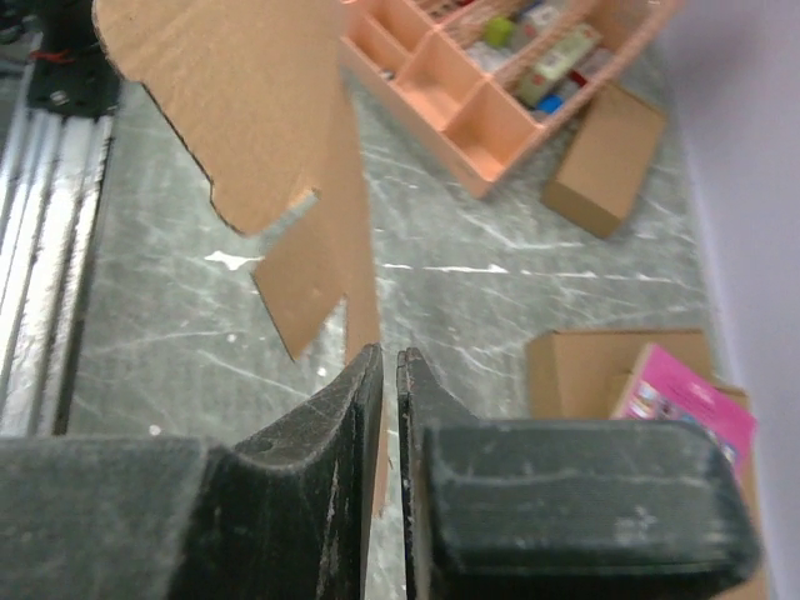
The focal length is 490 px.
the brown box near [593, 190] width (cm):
9.7
